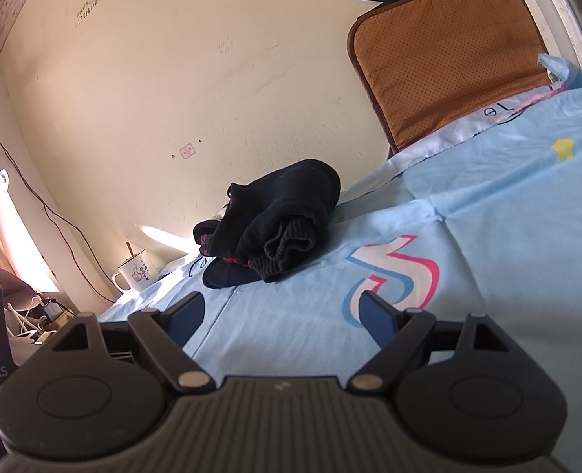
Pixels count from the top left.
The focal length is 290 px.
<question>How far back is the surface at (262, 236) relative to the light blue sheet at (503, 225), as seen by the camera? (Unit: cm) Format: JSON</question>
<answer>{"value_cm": 14.5}</answer>
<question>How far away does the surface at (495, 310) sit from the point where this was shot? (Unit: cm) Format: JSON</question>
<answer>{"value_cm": 12.3}</answer>
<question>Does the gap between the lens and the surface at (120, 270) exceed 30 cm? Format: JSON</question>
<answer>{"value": true}</answer>
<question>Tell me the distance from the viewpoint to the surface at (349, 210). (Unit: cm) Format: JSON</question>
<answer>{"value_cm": 37.2}</answer>
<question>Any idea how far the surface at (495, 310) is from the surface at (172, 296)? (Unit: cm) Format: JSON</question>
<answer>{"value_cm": 47.0}</answer>
